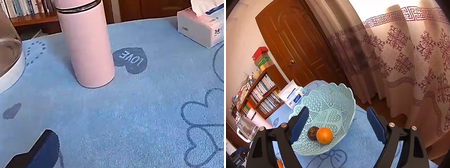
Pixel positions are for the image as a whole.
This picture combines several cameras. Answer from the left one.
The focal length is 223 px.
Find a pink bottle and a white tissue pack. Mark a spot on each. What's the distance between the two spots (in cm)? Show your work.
Pink bottle: pixel (84, 29), depth ≈ 28.2 cm
White tissue pack: pixel (212, 26), depth ≈ 37.4 cm
Gap in the image plane ≈ 20.2 cm
Depth gap = 37.4 − 28.2 = 9.2 cm
Total distance = √(gap in the image plane² + depth gap²) = √(20.2² + 9.2²) = 22.2 cm
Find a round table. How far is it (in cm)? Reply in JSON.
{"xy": [136, 120], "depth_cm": 27.8}
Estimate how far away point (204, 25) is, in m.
0.383
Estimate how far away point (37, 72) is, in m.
0.377
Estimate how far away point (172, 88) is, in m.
0.319
